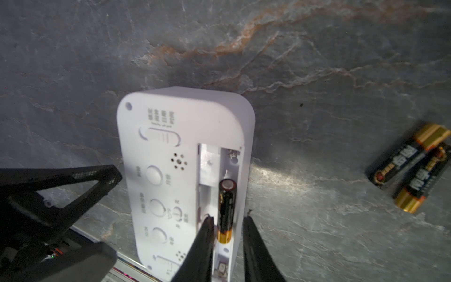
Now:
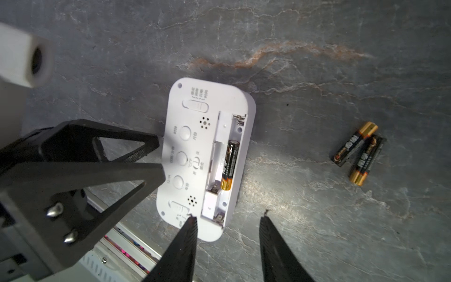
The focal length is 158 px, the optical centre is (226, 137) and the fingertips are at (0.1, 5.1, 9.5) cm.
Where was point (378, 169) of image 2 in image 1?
[440, 187]
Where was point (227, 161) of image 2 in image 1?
[222, 212]
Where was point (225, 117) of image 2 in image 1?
[209, 151]
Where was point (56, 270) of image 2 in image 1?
out of view
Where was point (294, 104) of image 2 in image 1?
[312, 103]
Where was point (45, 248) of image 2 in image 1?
out of view
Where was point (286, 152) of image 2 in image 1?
[302, 170]
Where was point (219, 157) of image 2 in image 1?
[210, 201]
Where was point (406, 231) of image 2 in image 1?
out of view
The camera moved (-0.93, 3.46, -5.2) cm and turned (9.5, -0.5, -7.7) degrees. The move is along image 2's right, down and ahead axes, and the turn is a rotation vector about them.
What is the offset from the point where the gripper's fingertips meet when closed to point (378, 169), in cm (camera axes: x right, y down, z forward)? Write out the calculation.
Same point in image 1: (440, 187)
Lens distortion: small
Corrected for the turn = (440, 187) rotated by (-9.5, 0.5, 7.7) degrees = (452, 251)
Shift in y = 251 - 169 = 82 px
Pixels from centre = 251 - 137 = 114 px
Depth = (focal length × move down - pixels from centre × move ahead) / shift = (158 × 3.46 - 114 × (-5.2)) / 82 = (546.68 - (-592.8)) / 82 = 1139.48 / 82 = 13.9 cm
Right of the camera = (x - centre x) × depth / focal length = (378 - 226) × 13.9 / 158 = 13.4 cm
Down from the camera = (y - centre y) × depth / focal length = (169 - 137) × 13.9 / 158 = 2.8 cm
From the fingertips = (right, down, depth) - fingertips = (13.4, 2.8, 13.9) - (0.1, 5.1, 9.5) = (13.3, -2.3, 4.4) cm
Between the fingers? no
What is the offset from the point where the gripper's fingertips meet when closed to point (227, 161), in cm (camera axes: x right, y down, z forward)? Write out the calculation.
Same point in image 1: (222, 212)
Lens distortion: small
Corrected for the turn = (222, 212) rotated by (-9.5, 0.5, 7.7) degrees = (210, 246)
Shift in y = 246 - 161 = 85 px
Pixels from centre = 246 - 137 = 109 px
Depth = (focal length × move down - pixels from centre × move ahead) / shift = (158 × 3.46 - 109 × (-5.2)) / 85 = (546.68 - (-566.8)) / 85 = 1113.48 / 85 = 13.1 cm
Right of the camera = (x - centre x) × depth / focal length = (227 - 226) × 13.1 / 158 = 0.1 cm
Down from the camera = (y - centre y) × depth / focal length = (161 - 137) × 13.1 / 158 = 2.0 cm
From the fingertips = (right, down, depth) - fingertips = (0.1, 2.0, 13.1) - (0.1, 5.1, 9.5) = (0.0, -3.1, 3.6) cm
Between the fingers? no
